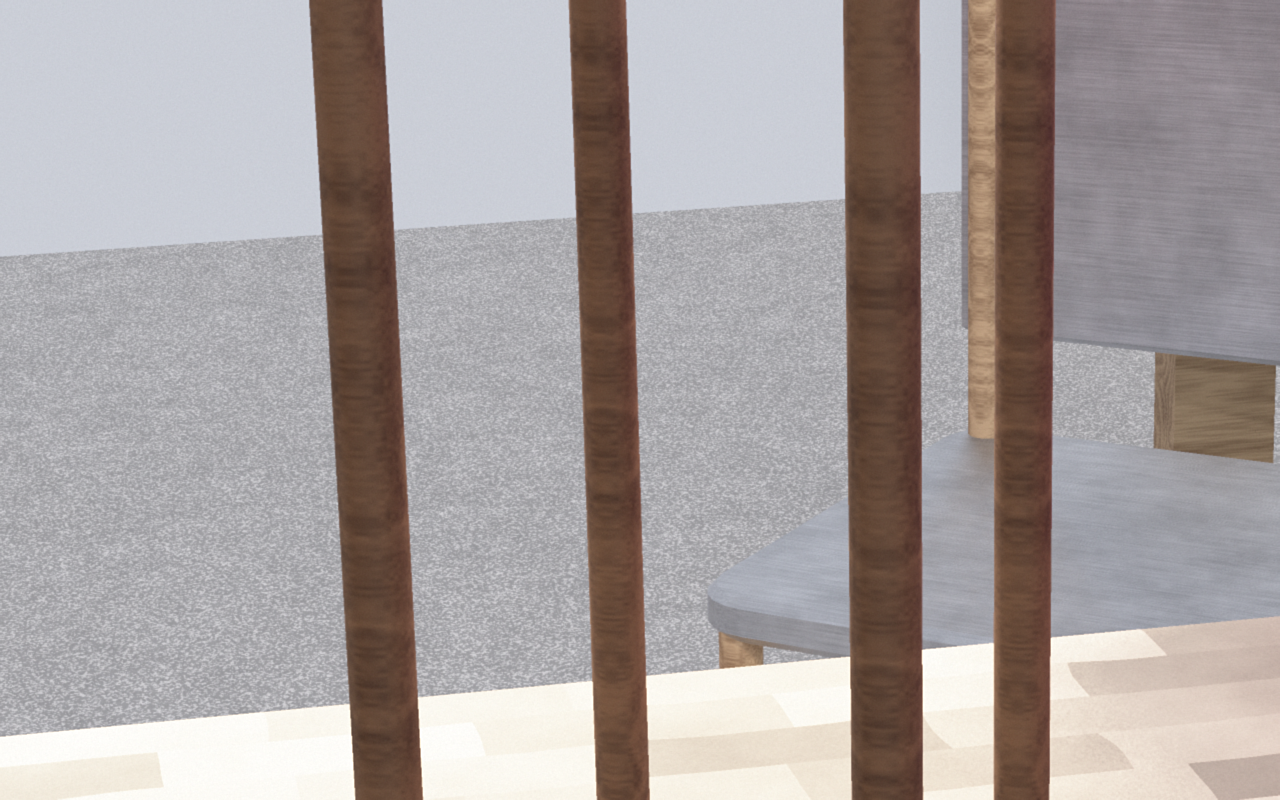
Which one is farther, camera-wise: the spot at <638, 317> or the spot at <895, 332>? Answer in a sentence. It would be the spot at <638, 317>.
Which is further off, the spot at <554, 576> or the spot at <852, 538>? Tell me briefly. the spot at <554, 576>
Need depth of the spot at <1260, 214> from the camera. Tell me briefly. About 6.9 ft.
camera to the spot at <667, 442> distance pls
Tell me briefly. 12.7 ft.
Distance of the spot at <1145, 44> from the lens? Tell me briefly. 6.9 ft from the camera.
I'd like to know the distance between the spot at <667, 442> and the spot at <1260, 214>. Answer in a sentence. It's about 6.0 ft.
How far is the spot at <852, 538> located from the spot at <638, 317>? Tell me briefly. Roughly 13.5 ft.
